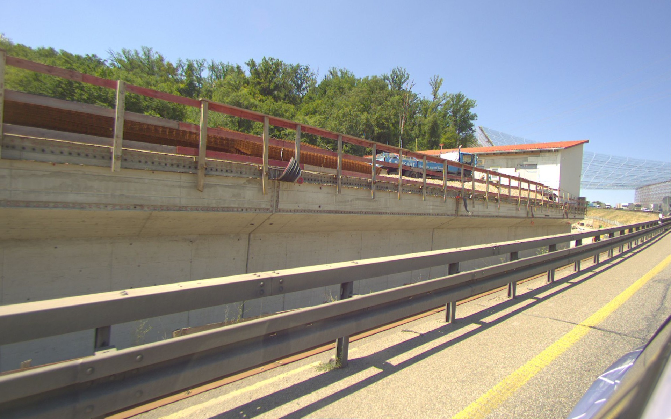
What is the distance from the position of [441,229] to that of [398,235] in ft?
11.4

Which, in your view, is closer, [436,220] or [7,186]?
[7,186]

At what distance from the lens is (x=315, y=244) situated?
1166cm

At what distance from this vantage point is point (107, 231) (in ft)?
24.4

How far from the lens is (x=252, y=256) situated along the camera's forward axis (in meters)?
10.1

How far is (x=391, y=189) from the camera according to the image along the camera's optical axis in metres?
12.6

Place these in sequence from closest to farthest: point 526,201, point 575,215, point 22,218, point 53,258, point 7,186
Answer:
point 7,186
point 22,218
point 53,258
point 526,201
point 575,215

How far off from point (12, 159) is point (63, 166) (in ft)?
2.23

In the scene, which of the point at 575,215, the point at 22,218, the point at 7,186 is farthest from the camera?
the point at 575,215

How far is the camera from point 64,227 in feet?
22.2

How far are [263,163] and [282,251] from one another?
3.14 m

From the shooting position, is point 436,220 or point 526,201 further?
point 526,201

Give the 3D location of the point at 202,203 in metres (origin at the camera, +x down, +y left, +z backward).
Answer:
(-0.04, 2.92, -7.90)

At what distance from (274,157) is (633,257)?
11.3 meters

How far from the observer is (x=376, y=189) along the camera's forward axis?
12036 millimetres

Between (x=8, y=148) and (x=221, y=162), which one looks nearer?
(x=8, y=148)

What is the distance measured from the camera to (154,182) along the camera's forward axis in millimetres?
7214

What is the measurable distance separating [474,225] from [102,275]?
17661mm

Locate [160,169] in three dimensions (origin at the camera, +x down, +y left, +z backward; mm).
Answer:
(-714, 3535, -7210)

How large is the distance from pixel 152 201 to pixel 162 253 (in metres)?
1.76

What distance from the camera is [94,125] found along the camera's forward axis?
7004mm

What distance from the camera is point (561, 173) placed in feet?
100.0

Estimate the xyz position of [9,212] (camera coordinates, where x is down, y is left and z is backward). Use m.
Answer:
(0.11, 5.41, -5.84)
